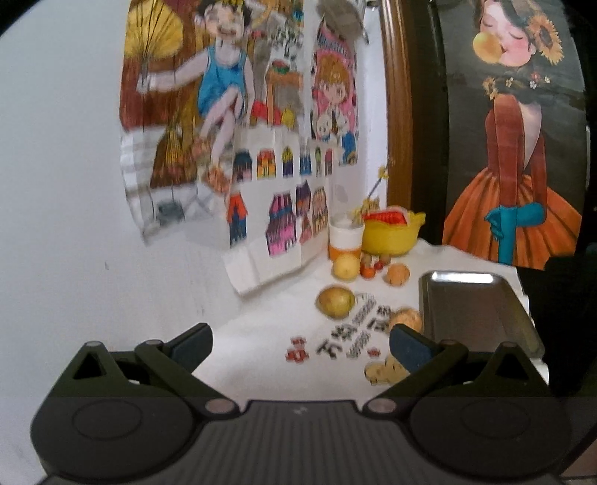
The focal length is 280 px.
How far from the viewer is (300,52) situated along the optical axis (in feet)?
1.462

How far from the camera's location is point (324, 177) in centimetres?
60.8

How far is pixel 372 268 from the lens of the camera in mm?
582

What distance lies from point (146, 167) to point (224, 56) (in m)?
0.201

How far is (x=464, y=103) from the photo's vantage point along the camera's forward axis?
29.49 inches

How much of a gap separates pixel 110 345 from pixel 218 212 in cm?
23.7

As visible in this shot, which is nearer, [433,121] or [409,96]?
[409,96]

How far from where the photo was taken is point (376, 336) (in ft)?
1.290

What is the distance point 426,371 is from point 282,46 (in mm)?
543

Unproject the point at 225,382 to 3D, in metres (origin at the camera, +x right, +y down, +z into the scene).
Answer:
(-0.091, 0.152, 0.303)

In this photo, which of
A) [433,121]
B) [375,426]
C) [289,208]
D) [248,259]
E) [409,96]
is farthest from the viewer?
[433,121]

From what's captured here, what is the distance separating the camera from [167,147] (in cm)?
28.9

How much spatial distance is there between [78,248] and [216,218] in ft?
0.662

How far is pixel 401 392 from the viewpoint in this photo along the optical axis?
65 millimetres

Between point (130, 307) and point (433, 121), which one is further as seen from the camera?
point (433, 121)

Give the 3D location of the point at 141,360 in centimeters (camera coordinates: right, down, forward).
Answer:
(-5.5, 3.6, 8.0)

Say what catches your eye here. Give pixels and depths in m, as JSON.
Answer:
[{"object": "table", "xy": [261, 328], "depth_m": 0.415}]

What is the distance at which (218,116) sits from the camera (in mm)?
338
